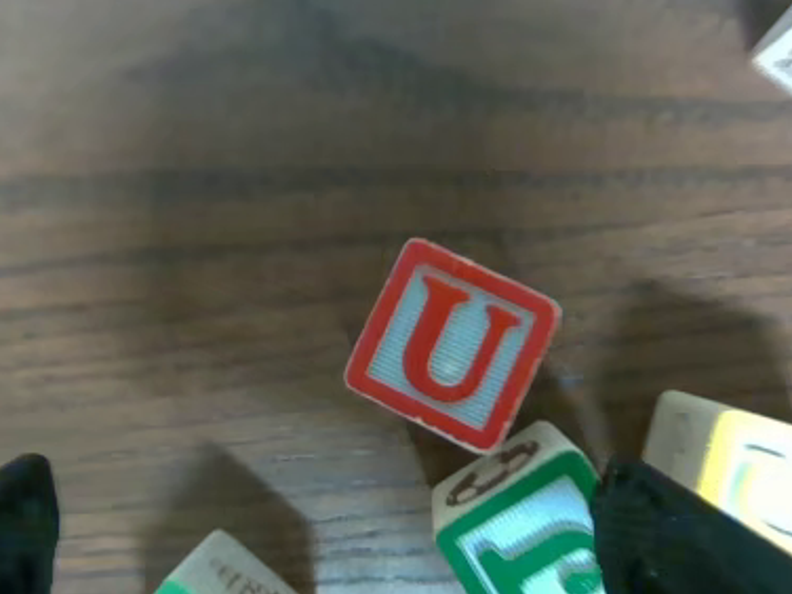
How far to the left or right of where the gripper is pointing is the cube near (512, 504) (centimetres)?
right 3.5 centimetres
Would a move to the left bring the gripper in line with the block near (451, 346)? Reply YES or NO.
NO
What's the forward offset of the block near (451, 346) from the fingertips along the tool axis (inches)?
1.3 inches
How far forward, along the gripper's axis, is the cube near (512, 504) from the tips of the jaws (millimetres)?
16 millimetres
